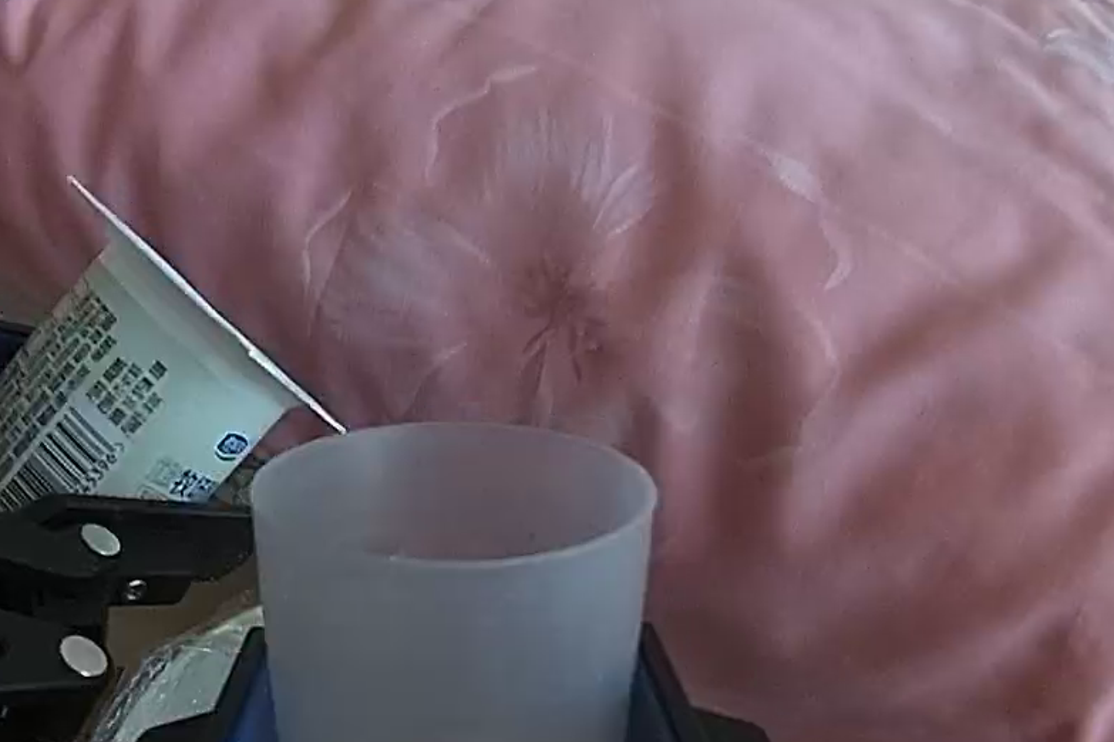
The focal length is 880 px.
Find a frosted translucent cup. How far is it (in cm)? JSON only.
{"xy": [454, 584], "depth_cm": 8.3}
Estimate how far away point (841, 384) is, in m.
0.208
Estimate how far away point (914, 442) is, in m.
0.203
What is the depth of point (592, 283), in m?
0.229
